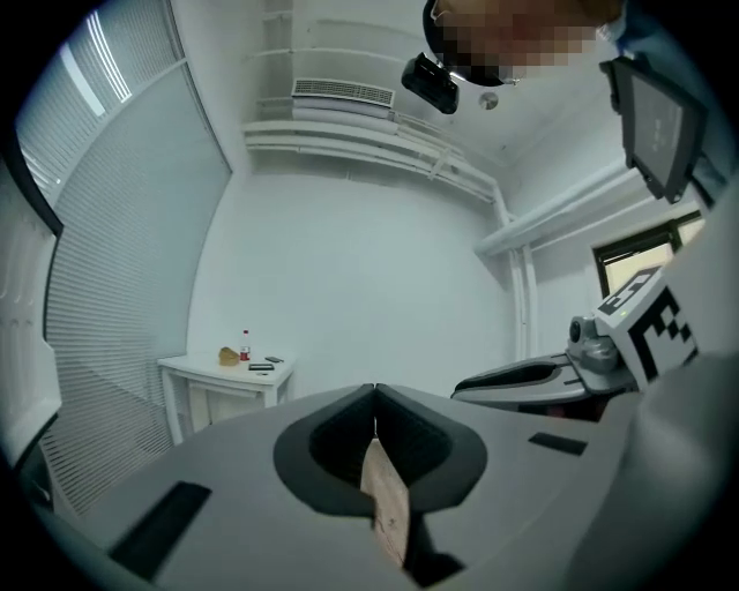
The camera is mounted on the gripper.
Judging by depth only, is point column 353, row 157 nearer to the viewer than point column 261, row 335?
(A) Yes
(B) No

(B) No

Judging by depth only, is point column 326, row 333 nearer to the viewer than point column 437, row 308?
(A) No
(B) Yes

(B) Yes

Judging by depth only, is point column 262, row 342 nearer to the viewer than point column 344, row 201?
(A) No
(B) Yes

(B) Yes

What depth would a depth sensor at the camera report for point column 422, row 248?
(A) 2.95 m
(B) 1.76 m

(B) 1.76 m

